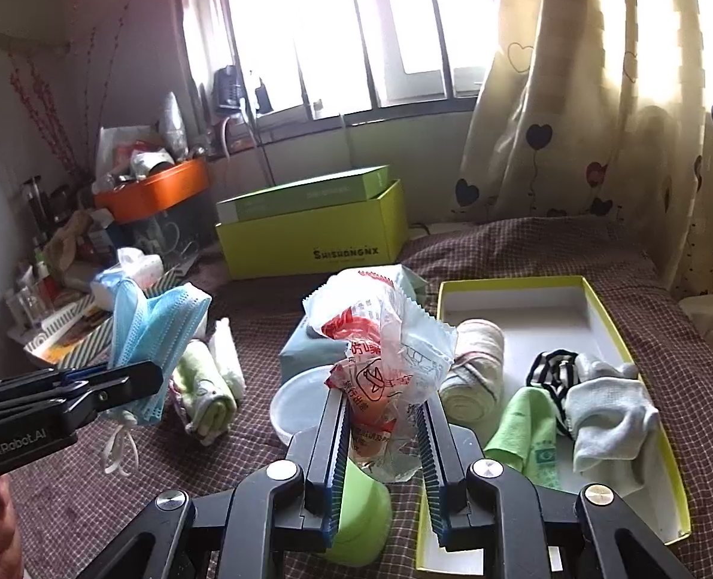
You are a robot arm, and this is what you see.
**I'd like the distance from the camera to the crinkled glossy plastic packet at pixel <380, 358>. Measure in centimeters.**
11.1 cm

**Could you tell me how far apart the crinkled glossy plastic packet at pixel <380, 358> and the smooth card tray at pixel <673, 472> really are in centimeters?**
19.7 cm

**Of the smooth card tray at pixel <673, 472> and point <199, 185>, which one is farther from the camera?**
Point <199, 185>

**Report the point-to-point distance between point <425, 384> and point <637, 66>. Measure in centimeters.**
60.5 cm

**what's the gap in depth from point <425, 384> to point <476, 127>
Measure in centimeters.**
45.0 cm

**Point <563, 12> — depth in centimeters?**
34.7 cm

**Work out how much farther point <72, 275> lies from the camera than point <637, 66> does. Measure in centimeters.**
36.1 cm

